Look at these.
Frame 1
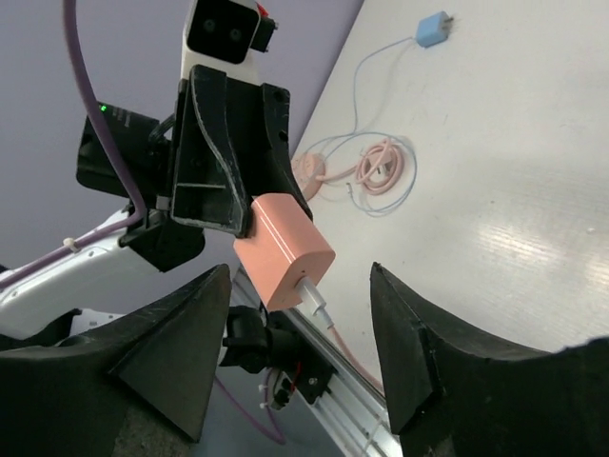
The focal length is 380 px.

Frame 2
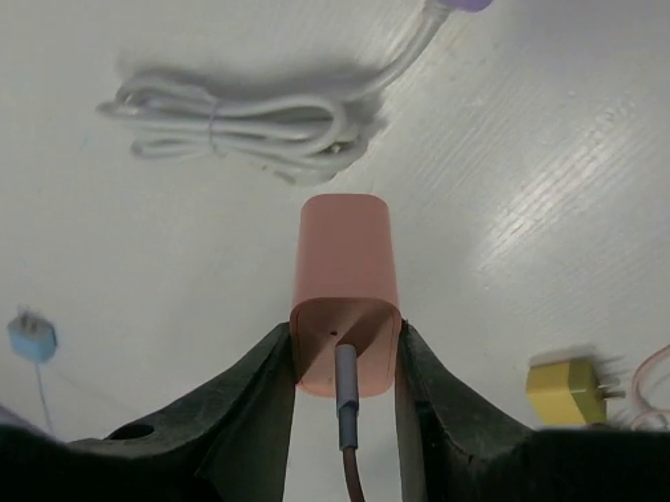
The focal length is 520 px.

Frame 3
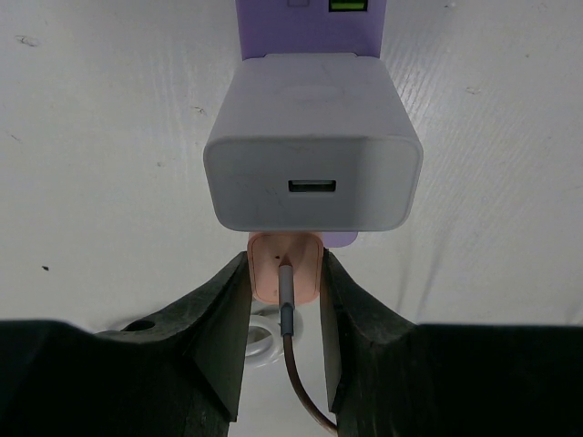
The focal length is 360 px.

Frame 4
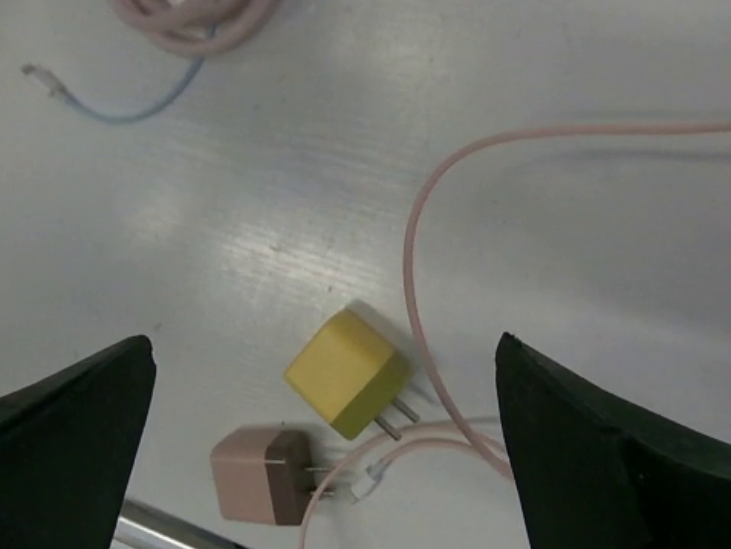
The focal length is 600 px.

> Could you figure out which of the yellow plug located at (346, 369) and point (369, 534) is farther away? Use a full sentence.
Given the yellow plug located at (346, 369) and point (369, 534), the farther one from the lens is point (369, 534).
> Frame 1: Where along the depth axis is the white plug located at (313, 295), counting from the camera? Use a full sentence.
The camera sees the white plug located at (313, 295) at a depth of 17.2 cm.
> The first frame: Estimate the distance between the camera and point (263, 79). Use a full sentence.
Point (263, 79) sits 78.1 cm from the camera.
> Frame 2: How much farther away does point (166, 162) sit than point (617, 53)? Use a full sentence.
Along the optical axis, point (166, 162) is offset behind point (617, 53) by 14.4 cm.
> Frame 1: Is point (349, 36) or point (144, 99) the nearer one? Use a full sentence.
Between point (144, 99) and point (349, 36), the nearer to the camera turns out to be point (144, 99).
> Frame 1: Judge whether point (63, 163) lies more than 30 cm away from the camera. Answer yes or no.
yes
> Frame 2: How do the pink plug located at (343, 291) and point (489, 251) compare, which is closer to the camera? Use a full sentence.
In the comparison between the pink plug located at (343, 291) and point (489, 251), the closer to the camera is the pink plug located at (343, 291).
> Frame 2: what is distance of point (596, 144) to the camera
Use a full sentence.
Point (596, 144) is at a depth of 27.3 cm.
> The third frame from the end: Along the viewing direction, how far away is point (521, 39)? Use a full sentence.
The depth of point (521, 39) is 25.9 cm.
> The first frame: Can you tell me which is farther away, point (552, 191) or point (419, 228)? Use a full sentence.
Of the two, point (552, 191) and point (419, 228), the farther is point (419, 228).
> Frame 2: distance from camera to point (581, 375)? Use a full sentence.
The distance between the lens and point (581, 375) is 34.2 cm.
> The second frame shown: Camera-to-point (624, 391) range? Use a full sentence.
The z-distance from the camera to point (624, 391) is 35.6 cm.
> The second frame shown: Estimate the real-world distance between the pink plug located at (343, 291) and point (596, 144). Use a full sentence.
distance from the pink plug located at (343, 291) to point (596, 144) is roughly 20.8 cm
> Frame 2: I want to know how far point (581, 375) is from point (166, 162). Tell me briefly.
Straight-line distance, point (581, 375) to point (166, 162): 33.0 cm.
